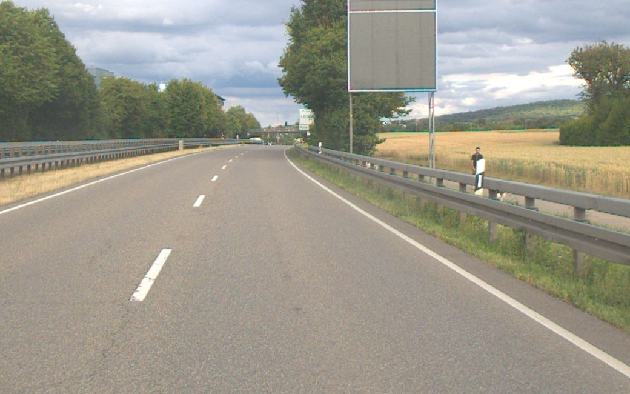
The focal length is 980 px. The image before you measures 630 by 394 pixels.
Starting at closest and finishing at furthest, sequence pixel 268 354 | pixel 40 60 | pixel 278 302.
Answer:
pixel 268 354 → pixel 278 302 → pixel 40 60

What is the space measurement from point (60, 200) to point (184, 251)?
9.59m

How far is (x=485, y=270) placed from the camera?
11.4 m

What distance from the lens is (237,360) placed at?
6.74m

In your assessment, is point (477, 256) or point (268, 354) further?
point (477, 256)

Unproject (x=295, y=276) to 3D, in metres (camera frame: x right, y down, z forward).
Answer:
(-0.22, 0.82, 10.83)

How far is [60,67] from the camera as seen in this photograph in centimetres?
7714

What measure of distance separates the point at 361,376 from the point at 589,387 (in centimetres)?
140

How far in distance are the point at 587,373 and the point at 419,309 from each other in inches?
93.3

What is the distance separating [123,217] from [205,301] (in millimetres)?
8956

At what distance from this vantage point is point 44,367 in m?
6.40

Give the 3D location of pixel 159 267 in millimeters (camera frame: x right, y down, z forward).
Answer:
(-1784, 766, 11218)

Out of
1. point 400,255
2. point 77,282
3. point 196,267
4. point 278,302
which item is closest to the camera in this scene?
point 278,302

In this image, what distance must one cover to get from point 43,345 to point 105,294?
226 centimetres

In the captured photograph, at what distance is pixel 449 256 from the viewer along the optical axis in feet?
41.8

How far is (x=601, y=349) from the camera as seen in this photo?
728 centimetres

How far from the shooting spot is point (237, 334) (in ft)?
24.9

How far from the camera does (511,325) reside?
8.25 meters

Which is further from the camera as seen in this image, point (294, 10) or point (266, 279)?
point (294, 10)

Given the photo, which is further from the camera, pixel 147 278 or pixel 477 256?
pixel 477 256

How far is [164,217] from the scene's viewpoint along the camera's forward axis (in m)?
17.7

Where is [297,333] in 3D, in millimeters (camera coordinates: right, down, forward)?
(-136, 1004, 7658)

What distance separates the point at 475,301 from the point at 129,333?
337cm
